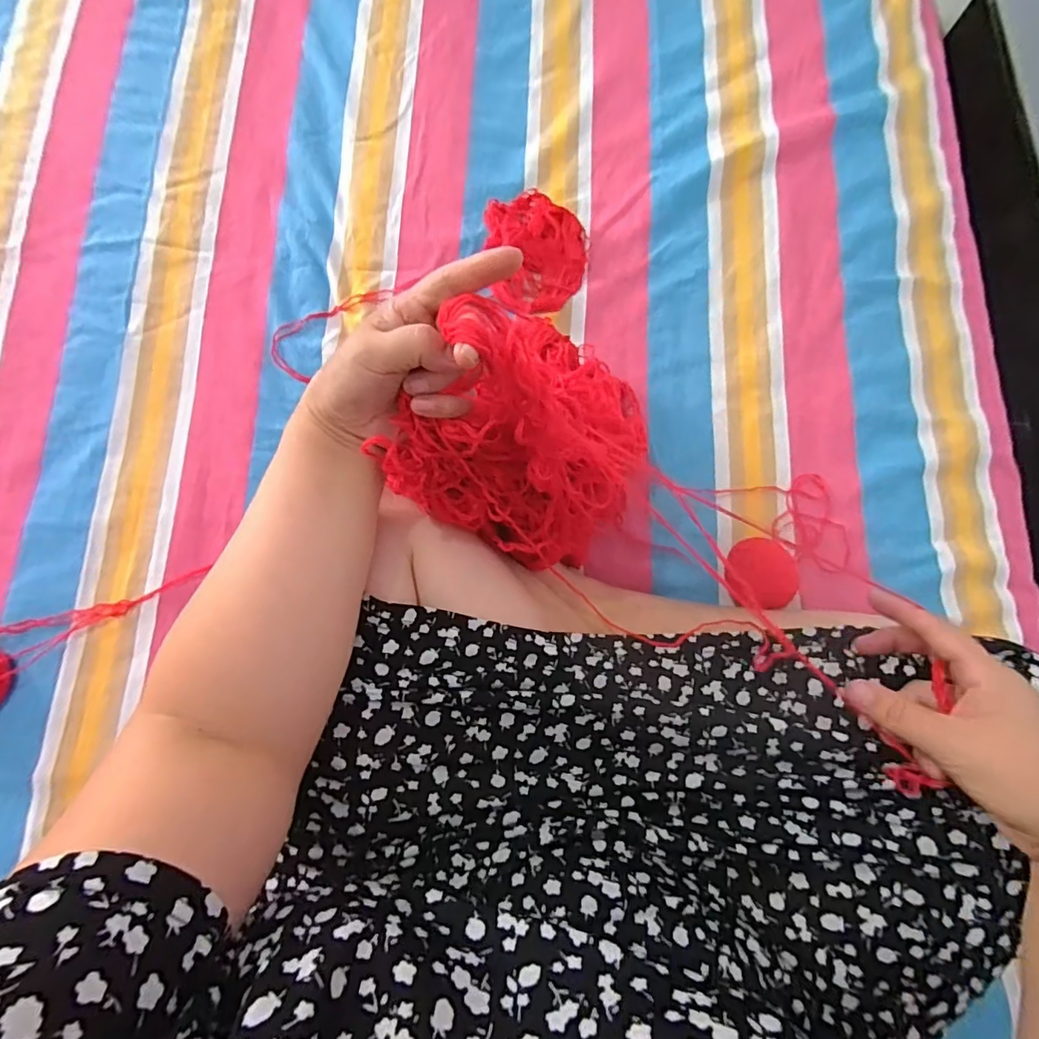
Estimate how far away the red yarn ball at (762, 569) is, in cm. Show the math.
Opposite edges: (725, 573), (798, 573)
Physical size: about 6.8 cm
Size in the image = 798 - 725 = 73 px
Focal length: about 520 px
Depth = focal length * physical size / size in the image = 520 * 6.8 / 73 = 48.4 cm
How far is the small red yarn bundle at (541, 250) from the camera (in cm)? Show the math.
Opposite edges: (535, 190), (535, 314)
Physical size: about 13.0 cm
Size in the image = 314 - 190 = 124 px
Depth = focal length * physical size / size in the image = 520 * 13.0 / 124 = 54.5 cm
